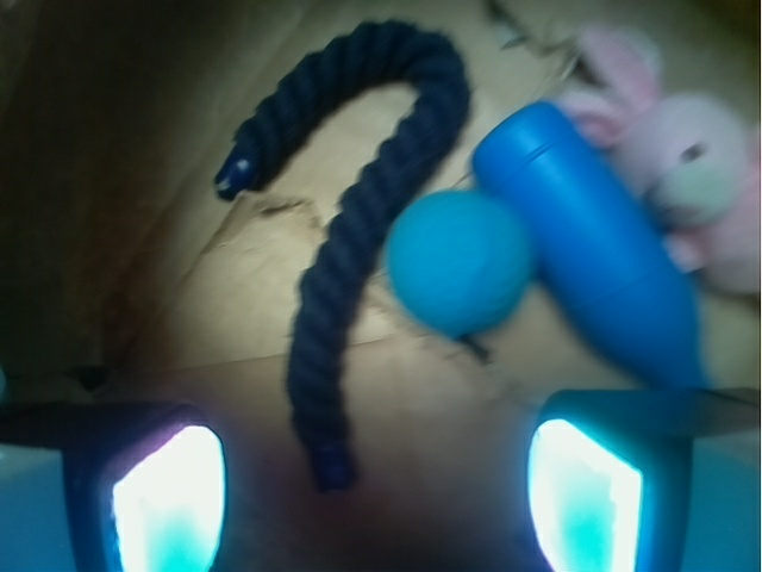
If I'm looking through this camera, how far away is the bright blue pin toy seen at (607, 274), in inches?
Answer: 4.1 in
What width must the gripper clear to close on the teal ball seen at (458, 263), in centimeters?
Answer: 3.9 cm
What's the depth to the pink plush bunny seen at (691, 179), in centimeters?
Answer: 9.9 cm
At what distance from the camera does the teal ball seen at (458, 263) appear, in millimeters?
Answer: 100 mm
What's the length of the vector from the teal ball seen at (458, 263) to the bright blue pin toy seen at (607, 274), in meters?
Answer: 0.042 m
